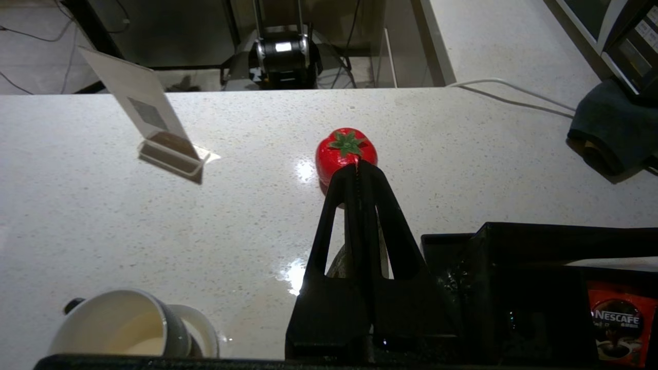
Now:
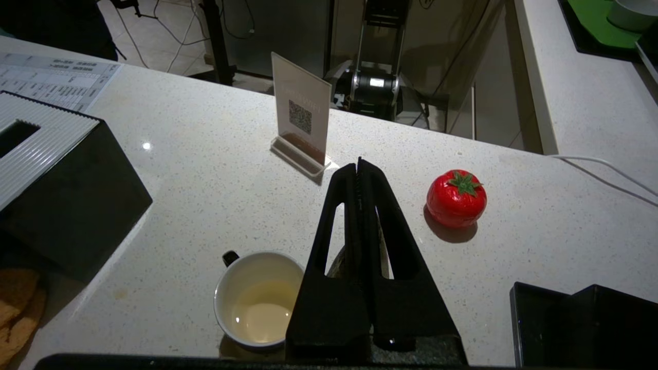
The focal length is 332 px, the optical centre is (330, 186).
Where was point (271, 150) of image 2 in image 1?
[140, 157]
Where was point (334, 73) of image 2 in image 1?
[244, 46]
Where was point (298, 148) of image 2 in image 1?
[169, 147]
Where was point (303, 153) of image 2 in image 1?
[175, 152]
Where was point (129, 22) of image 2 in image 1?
[2, 40]
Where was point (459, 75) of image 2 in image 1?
[373, 19]
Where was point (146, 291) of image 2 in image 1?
[2, 368]
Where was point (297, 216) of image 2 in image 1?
[178, 226]
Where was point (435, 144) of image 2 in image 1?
[325, 104]
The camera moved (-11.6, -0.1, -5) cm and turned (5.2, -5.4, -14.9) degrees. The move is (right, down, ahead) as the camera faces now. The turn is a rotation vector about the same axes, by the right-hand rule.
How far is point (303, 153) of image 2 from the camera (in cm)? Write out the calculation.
In image 1: (175, 152)
Lens distortion: small
Corrected for the turn = (175, 152) rotated by (-5.2, 5.4, 14.9) degrees = (222, 150)
Parallax in x = 222 − 303 = -81 px
Pixels from centre = 222 − 330 = -108 px
Depth = (focal length × move right − pixels from centre × move ahead) / parallax = (332 × (-11.6) − (-108) × (-5)) / (-81) = (-3851.2 − 540) / (-81) = -4391.2 / (-81) = 54.2 cm
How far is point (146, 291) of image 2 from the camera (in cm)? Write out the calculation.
In image 1: (2, 368)
Lens distortion: small
Corrected for the turn = (2, 368) rotated by (-5.2, 5.4, 14.9) degrees = (11, 306)
Parallax in x = 11 − 146 = -135 px
Pixels from centre = 11 − 330 = -319 px
Depth = (focal length × move right − pixels from centre × move ahead) / parallax = (332 × (-11.6) − (-319) × (-5)) / (-135) = (-3851.2 − 1595) / (-135) = -5446.2 / (-135) = 40.3 cm
